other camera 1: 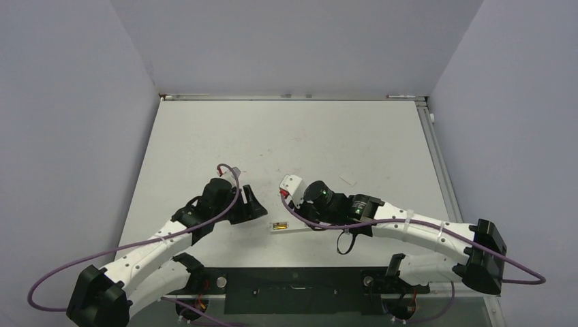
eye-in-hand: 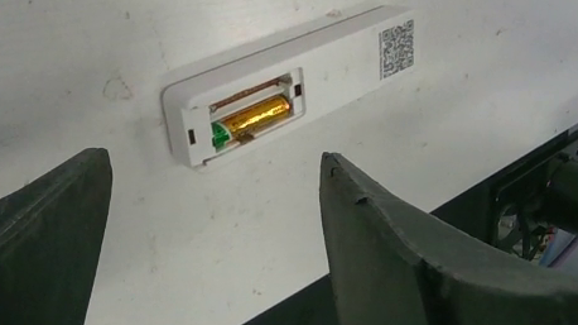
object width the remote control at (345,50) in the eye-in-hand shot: 4 centimeters
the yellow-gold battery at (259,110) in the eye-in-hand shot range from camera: 24 centimeters
